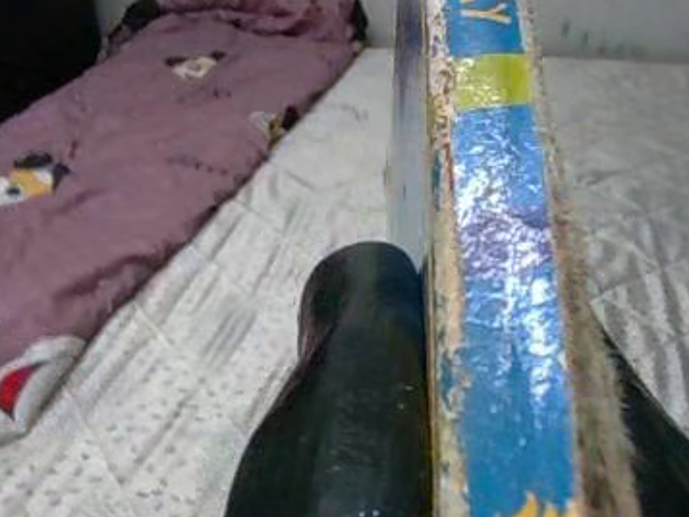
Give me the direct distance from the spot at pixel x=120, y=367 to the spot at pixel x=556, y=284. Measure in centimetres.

About 67.5 cm

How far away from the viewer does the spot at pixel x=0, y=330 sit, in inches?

About 28.0 in

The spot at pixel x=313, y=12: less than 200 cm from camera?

Yes

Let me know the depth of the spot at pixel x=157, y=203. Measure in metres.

About 0.924 m

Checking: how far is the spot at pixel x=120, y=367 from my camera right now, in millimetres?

About 698 mm

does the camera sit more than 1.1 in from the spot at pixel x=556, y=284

Yes

